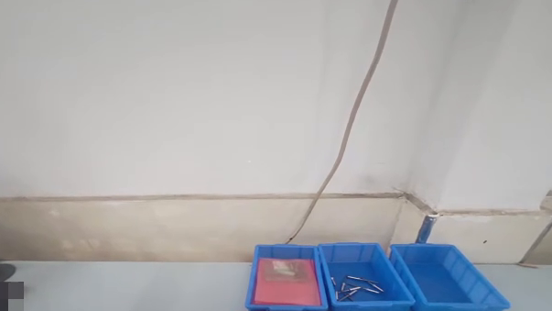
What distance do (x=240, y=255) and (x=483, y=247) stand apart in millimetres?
409

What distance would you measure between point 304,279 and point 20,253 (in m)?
0.593

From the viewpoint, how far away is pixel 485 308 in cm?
28.2

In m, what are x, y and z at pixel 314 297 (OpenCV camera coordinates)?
(0.048, 0.225, 0.306)

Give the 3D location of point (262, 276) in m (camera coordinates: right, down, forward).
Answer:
(-0.017, 0.207, 0.341)

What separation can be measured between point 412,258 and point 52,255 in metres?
0.679

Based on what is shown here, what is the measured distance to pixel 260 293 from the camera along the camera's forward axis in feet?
1.009

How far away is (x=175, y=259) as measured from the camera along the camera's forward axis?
1.663 ft

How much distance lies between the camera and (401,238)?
0.487m

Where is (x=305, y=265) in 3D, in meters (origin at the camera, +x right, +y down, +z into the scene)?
(0.043, 0.204, 0.373)

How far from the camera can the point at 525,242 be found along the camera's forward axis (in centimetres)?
42.6

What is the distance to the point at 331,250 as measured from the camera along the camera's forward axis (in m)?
0.426

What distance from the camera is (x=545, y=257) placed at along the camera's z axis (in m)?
0.555

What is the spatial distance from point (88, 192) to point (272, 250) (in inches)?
13.90

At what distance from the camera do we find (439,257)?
1.374ft

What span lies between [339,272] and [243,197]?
23.0 centimetres

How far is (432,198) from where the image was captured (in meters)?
0.430

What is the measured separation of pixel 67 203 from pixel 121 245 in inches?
5.31
